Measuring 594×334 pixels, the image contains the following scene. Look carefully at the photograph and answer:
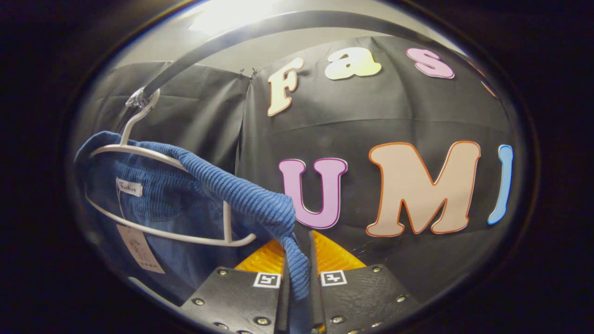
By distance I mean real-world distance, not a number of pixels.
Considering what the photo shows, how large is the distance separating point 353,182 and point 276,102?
1.819ft

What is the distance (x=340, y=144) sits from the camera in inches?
17.30

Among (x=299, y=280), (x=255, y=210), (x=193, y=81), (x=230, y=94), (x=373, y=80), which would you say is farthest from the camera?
(x=230, y=94)

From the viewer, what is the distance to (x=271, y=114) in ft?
2.201

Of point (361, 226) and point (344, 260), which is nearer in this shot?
point (344, 260)

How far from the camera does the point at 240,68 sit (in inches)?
32.34

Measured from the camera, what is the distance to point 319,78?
0.505 m

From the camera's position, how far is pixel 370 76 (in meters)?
0.375

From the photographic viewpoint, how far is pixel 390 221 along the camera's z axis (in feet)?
1.103

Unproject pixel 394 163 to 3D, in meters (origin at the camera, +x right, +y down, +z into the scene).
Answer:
(0.244, -0.021, 0.319)

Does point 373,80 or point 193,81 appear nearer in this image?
point 373,80

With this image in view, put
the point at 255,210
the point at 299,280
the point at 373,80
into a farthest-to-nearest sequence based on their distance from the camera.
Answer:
the point at 373,80 > the point at 255,210 > the point at 299,280

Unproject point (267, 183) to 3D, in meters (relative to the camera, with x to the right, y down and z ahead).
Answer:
(-0.143, 0.063, 0.660)

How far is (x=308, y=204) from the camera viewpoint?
0.515 metres

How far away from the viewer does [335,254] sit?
0.084 metres

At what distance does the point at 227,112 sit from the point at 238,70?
48.9cm

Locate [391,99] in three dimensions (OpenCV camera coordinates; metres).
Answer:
(0.283, -0.245, 0.334)

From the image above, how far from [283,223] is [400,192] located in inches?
13.86

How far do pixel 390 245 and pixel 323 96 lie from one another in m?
0.622

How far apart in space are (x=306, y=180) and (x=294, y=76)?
0.570 metres

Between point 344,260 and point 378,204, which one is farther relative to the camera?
point 378,204

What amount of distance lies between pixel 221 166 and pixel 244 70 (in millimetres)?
885

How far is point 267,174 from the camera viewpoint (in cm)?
66.1
